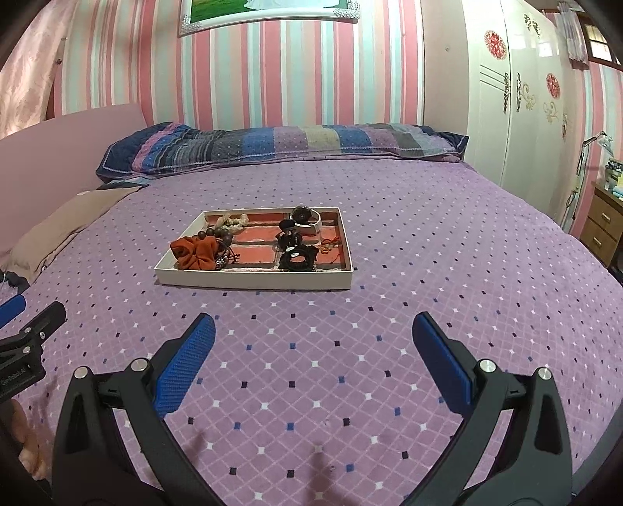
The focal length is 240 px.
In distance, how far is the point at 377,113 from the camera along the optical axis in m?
1.607

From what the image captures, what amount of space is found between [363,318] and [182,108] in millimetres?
1974

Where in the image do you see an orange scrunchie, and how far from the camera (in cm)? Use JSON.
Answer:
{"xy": [196, 253], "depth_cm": 36.8}

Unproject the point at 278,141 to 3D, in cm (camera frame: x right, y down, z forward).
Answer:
(-16.3, -53.3, 111.4)

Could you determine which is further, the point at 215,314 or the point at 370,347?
the point at 215,314

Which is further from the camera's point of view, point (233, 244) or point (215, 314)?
point (233, 244)

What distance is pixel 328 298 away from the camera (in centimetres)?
34.6

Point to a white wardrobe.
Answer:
(518, 113)

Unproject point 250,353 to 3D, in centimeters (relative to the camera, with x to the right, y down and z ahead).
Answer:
(-7.2, 12.7, 26.3)

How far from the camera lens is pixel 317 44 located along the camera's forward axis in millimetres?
1296

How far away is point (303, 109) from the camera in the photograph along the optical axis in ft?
5.159

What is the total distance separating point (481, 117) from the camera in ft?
3.473

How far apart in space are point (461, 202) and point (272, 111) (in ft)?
4.810

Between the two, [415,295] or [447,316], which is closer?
[447,316]

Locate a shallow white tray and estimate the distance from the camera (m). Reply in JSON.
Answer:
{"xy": [253, 280], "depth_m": 0.353}

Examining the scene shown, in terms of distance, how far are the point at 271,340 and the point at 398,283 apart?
8.64 inches

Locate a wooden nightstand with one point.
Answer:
[601, 230]

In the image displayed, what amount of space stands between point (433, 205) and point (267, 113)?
144.1 cm

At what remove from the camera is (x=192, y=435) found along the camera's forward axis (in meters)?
0.166

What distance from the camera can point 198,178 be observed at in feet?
3.236

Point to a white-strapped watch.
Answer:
(307, 219)

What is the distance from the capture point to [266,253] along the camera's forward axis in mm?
448
